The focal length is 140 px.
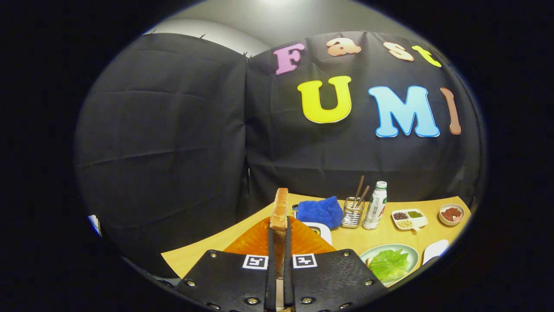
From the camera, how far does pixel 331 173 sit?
70.8cm

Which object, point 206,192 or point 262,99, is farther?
point 262,99

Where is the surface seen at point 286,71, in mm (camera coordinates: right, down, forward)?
(32, -701, 771)

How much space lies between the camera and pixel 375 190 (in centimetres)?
37.8

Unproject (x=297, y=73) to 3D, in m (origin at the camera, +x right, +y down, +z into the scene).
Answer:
(0.101, -0.644, 0.731)

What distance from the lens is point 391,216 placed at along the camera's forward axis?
418mm

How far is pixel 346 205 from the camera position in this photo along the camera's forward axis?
0.460 metres

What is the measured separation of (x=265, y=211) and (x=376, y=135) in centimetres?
66.4

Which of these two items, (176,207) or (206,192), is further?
(206,192)

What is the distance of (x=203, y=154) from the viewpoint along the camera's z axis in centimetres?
73.3

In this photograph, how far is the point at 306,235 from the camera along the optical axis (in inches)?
3.88

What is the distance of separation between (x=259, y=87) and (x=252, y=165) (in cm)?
67.3

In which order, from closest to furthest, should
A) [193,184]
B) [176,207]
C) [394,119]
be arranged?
[394,119] < [176,207] < [193,184]

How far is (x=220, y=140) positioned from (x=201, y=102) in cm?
30.4

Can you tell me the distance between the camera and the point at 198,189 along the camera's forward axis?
2.292 feet

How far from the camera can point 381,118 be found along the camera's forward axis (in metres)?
0.513

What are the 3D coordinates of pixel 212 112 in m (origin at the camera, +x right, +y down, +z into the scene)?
(-0.428, -0.354, 0.755)

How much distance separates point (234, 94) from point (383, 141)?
100.2 cm

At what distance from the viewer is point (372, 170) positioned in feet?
1.913

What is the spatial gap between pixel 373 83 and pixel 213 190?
3.753 feet

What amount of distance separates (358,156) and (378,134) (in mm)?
160

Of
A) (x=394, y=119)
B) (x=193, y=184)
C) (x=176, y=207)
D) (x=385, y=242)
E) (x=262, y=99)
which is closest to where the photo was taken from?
(x=385, y=242)

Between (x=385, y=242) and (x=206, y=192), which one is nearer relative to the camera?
(x=385, y=242)
